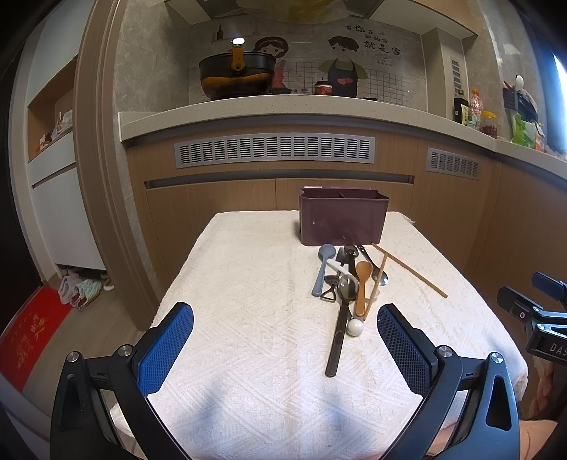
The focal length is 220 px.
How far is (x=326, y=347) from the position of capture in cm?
23.4

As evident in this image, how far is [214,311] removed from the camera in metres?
0.287

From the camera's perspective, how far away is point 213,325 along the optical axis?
0.266m

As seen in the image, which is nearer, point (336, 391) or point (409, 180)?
point (336, 391)

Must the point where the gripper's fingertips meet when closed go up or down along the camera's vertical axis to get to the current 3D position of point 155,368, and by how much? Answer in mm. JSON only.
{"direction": "down", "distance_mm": 18}

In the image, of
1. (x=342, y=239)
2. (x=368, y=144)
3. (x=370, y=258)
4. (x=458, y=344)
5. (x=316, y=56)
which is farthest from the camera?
(x=316, y=56)

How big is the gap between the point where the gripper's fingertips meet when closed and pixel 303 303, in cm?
18.6

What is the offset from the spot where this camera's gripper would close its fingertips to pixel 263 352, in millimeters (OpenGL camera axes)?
(-24, -98, -100)

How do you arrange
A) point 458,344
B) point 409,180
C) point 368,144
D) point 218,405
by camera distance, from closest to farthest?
point 218,405 → point 458,344 → point 368,144 → point 409,180

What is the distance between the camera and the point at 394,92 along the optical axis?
2.948 feet

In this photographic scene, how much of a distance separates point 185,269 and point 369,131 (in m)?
0.583

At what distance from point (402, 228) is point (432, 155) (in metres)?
0.294

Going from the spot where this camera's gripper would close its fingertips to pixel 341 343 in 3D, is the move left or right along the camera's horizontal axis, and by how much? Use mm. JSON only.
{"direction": "right", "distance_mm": 68}

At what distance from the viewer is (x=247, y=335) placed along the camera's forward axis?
25.4 cm

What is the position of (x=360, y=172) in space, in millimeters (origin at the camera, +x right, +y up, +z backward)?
(225, 198, -594)

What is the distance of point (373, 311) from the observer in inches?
11.03

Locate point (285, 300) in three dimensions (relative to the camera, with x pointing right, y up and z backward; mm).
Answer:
(1, -89, -310)

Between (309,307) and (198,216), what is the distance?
1.658ft

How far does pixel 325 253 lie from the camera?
399 millimetres

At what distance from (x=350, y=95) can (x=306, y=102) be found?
67.2 centimetres

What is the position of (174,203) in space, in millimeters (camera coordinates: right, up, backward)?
(-358, 116, -638)

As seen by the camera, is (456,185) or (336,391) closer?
(336,391)

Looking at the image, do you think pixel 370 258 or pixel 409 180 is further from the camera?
pixel 409 180

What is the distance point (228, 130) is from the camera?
53.9 cm

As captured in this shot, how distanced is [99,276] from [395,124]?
172.0 centimetres

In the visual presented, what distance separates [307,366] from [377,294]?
16.3 centimetres

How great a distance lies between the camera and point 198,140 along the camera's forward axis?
549 millimetres
